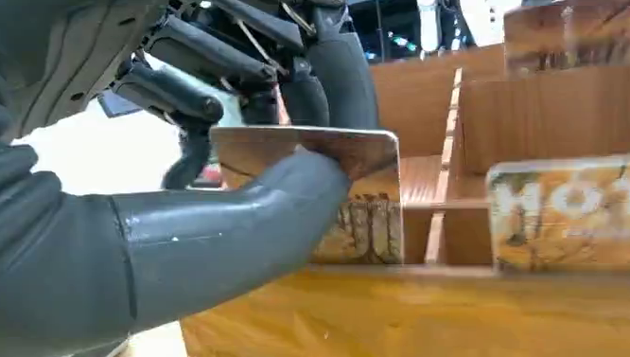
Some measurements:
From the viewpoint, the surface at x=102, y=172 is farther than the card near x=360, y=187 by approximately 43.8 cm.
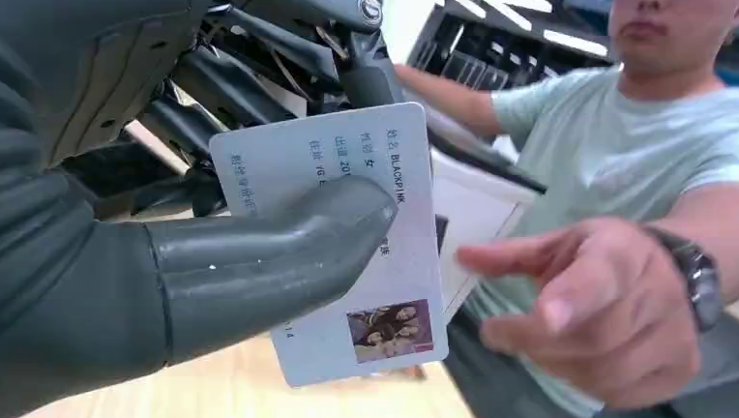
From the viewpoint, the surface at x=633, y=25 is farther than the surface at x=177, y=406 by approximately 20.8 cm.
